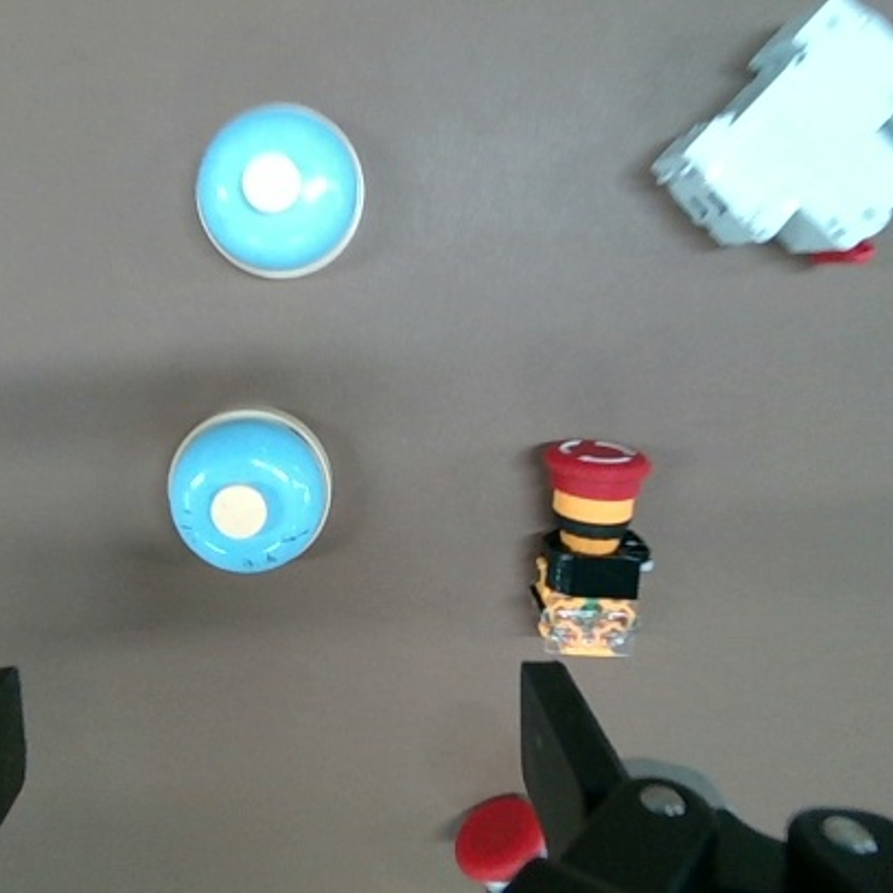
If a gradient fades the image to black at its top edge, which of the red-capped push button at (596, 543) or the white plastic block at (804, 130) would be dimmed more?
the white plastic block
Split the photo with one vertical cut so the red-capped push button at (596, 543) and the white plastic block at (804, 130) land in different parts: is the red-capped push button at (596, 543) in the left or right part?
left
For an observer opposite the camera and looking at it, does the white plastic block at (804, 130) appear to the right of the red-capped push button at (596, 543)?
no
